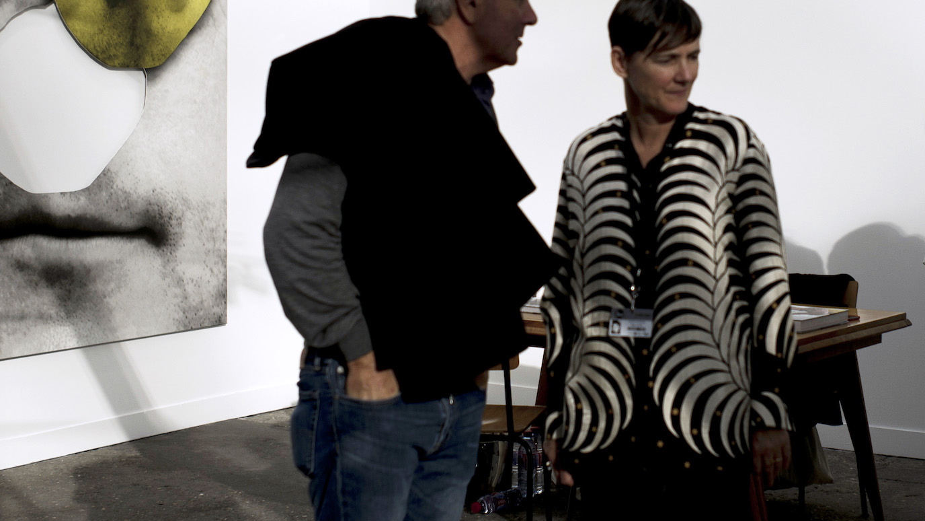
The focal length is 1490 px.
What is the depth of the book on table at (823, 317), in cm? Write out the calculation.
Opposite edges: (791, 317), (848, 320)
Real size ≈ 19.4 cm
Size in the image = √((848 − 791)² + (320 − 317)²) = 57 px
Depth = focal length × real size ÷ size in the image = 1490 × 19.4 ÷ 57 = 507.1 cm
